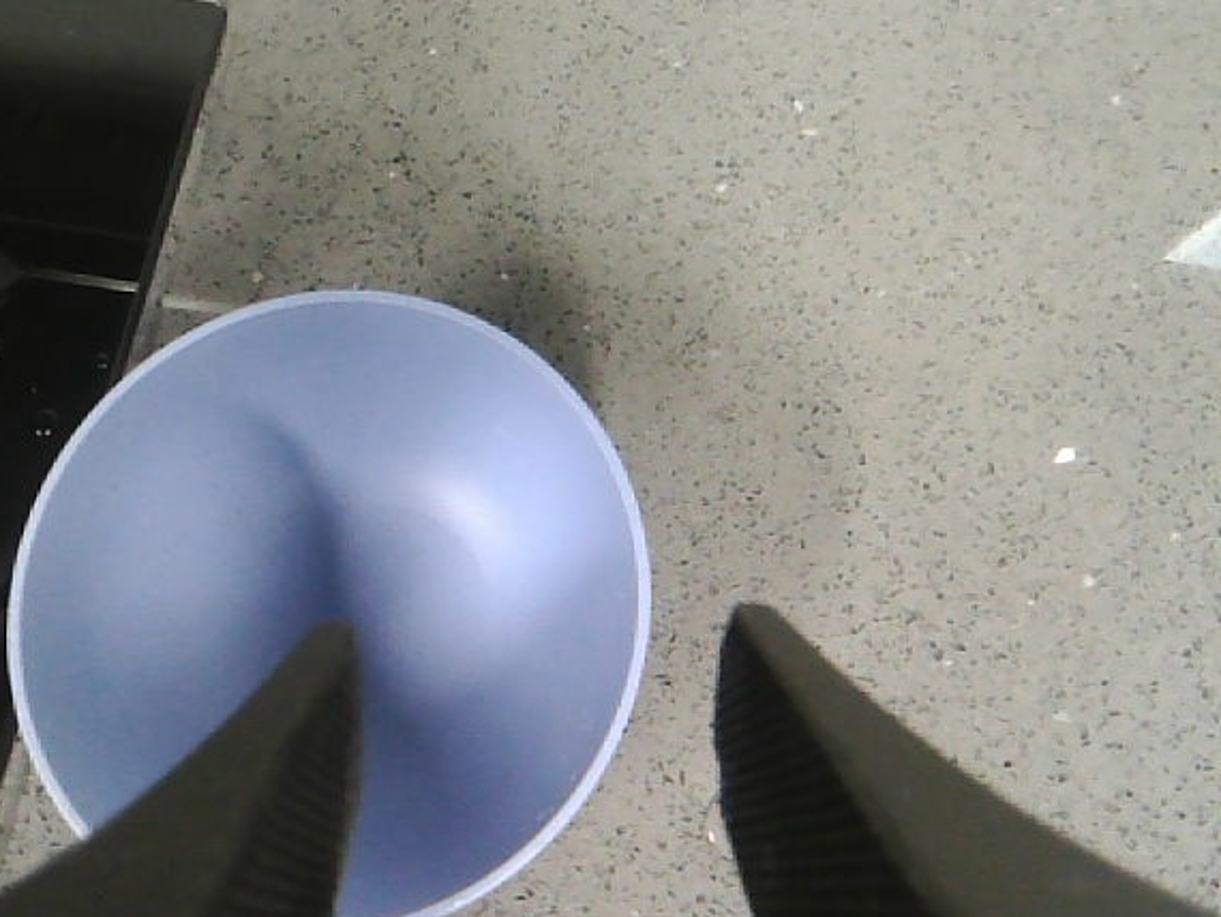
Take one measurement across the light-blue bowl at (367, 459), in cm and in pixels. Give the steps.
Actual size ≈ 14.7 cm
Edges: (48, 480), (626, 719)
Size in pixels = √((626 - 48)² + (719 - 480)²) = 625 px
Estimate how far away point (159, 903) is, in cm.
6.5
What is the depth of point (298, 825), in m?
0.086
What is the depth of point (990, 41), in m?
0.365
